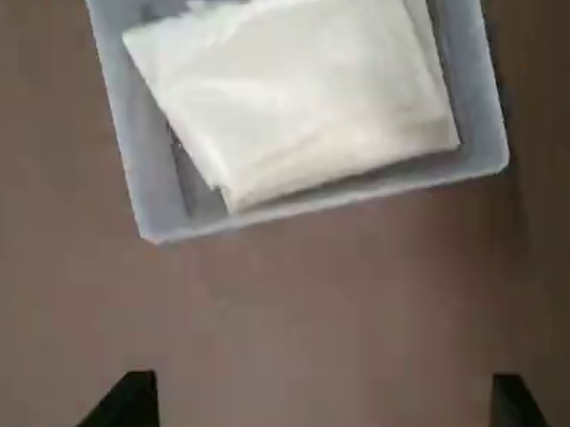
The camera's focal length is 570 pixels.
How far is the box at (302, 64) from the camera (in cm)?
49.4
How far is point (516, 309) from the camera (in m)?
0.582
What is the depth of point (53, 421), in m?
0.591
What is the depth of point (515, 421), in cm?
11.4
